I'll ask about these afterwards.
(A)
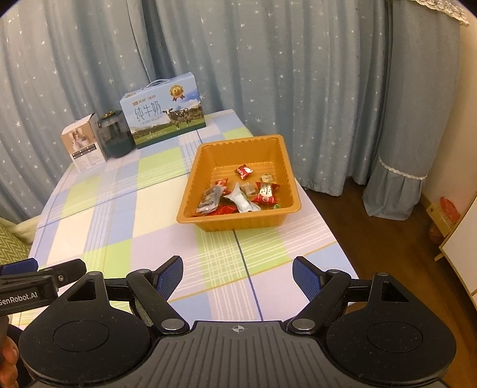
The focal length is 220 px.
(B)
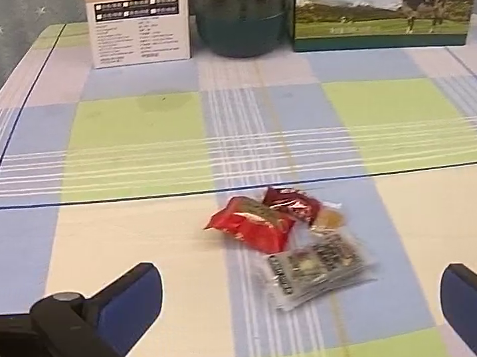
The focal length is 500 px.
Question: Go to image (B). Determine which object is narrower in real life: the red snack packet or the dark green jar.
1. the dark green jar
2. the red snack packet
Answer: 2

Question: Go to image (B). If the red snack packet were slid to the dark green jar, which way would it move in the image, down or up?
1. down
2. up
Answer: 2

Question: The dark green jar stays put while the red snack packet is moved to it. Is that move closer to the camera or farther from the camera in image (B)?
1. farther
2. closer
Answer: 1

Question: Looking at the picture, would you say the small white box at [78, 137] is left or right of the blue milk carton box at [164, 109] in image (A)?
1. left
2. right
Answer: 1

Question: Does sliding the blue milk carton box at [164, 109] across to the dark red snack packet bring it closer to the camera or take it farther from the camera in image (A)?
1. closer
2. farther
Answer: 1

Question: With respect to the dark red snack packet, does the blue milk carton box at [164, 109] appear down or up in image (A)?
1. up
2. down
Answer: 1

